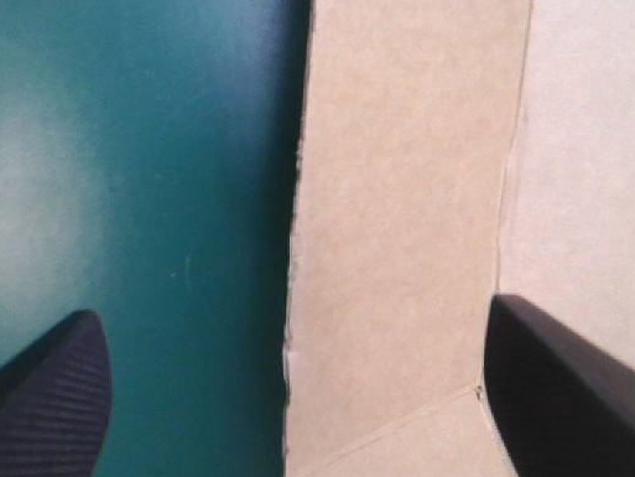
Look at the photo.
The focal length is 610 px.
(1) Please tell me the depth of the spot at pixel (504, 345) as seen from the camera.
Options: 7.5 centimeters | 11.2 centimeters
Solution: 11.2 centimeters
(2) Under 43 centimeters from the camera, the spot at pixel (571, 294)?
Options: No | Yes
Solution: Yes
(3) Give the depth of the spot at pixel (329, 20) relative to the camera.
Options: 31.2 centimeters | 16.6 centimeters
Solution: 16.6 centimeters
(4) Checking: how far is the spot at pixel (329, 20) from the spot at pixel (560, 205)?
Options: 23.7 centimeters | 13.4 centimeters | 42.1 centimeters
Solution: 13.4 centimeters
(5) How far does the camera sit from the spot at pixel (560, 205)?
Options: 12.6 centimeters | 6.3 centimeters | 25.0 centimeters | 49.9 centimeters
Solution: 25.0 centimeters
(6) Depth of the spot at pixel (64, 140) from the viewer?
Options: 41.7 centimeters | 12.3 centimeters | 22.6 centimeters
Solution: 22.6 centimeters
(7) Which is nearer in depth, the spot at pixel (115, 291) or the spot at pixel (555, 387)?
Options: the spot at pixel (555, 387) | the spot at pixel (115, 291)
Solution: the spot at pixel (555, 387)
(8) Roughly how far is the spot at pixel (64, 140) from the spot at pixel (504, 345) in the actual scene?
Options: 18.1 centimeters | 28.3 centimeters
Solution: 18.1 centimeters
